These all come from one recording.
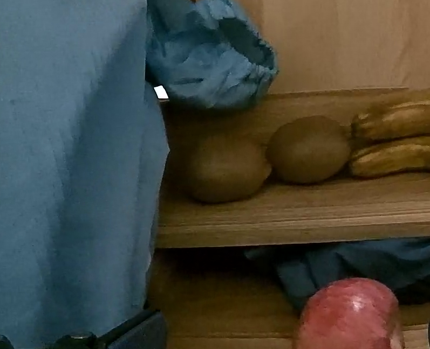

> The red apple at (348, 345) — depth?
16.1 cm
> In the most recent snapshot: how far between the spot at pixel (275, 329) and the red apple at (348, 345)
9.5 cm
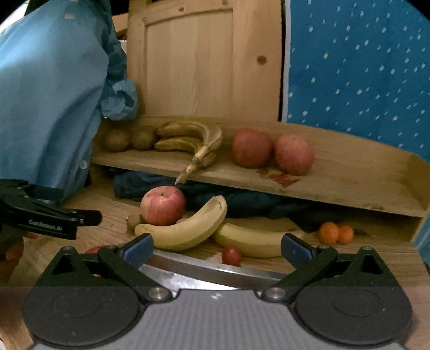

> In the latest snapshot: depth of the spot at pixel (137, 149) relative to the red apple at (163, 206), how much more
13.2 cm
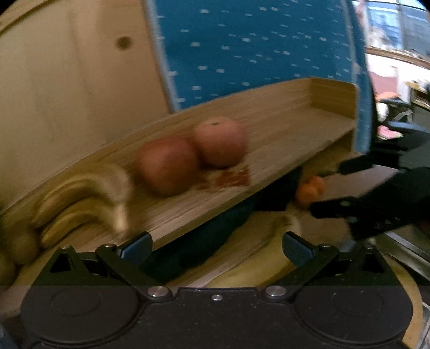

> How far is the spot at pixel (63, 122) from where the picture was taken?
18.2 cm
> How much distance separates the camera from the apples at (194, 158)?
21.0 cm
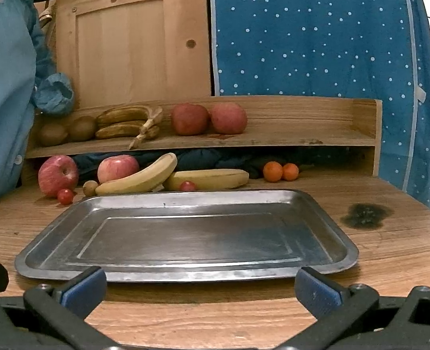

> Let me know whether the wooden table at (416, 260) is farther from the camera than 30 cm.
Nope
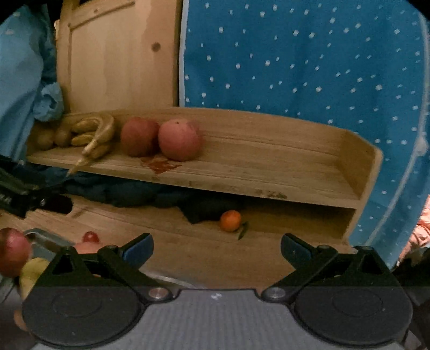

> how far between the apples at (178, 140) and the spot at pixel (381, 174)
33.4 cm
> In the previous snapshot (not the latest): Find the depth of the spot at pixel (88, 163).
47.5 cm
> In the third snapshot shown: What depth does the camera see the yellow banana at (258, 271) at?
16.7 cm
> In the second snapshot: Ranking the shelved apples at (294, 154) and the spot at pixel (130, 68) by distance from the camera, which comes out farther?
The spot at pixel (130, 68)
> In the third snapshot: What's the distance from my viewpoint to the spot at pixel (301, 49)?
29.7 cm
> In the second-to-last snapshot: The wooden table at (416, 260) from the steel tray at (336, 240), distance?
8.1 cm
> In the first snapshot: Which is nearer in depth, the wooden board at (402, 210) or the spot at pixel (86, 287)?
The spot at pixel (86, 287)
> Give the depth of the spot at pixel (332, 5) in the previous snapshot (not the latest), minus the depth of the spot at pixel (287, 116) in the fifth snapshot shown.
18.9 cm
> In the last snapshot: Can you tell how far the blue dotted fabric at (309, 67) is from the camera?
23.9 cm
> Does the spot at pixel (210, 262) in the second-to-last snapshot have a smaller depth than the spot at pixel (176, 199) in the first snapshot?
Yep
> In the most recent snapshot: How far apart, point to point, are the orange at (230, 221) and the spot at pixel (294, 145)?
15.9 cm
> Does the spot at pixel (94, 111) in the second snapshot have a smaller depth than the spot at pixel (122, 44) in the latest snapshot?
Nope
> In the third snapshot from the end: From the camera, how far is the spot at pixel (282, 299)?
5.3 cm
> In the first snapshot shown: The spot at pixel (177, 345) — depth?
25.2 cm
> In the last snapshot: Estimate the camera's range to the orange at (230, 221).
24.8 cm
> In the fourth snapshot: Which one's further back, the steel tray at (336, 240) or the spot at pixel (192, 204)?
The spot at pixel (192, 204)
